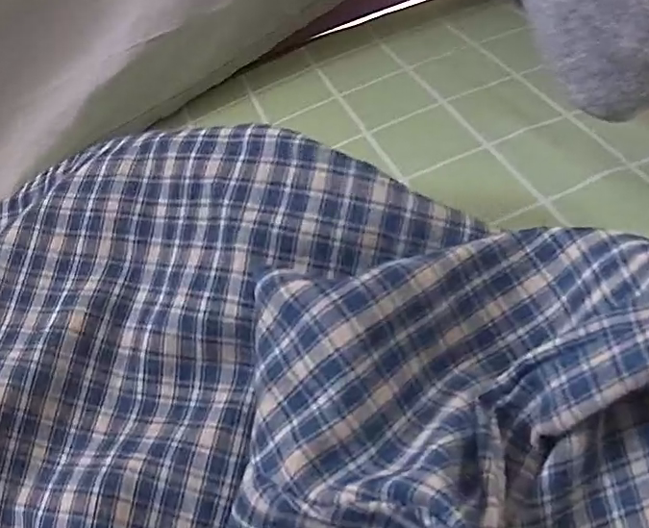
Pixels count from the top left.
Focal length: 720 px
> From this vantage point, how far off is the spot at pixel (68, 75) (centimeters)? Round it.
Looks like 36 cm.
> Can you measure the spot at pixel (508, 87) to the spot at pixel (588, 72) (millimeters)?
roughly 140 mm
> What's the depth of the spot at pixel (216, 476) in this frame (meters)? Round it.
It's roughly 0.17 m from the lens.
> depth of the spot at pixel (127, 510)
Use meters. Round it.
The camera is 0.17 m from the spot at pixel (127, 510).
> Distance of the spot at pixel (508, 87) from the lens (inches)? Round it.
Maybe 12 in.
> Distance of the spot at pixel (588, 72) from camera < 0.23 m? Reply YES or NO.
YES
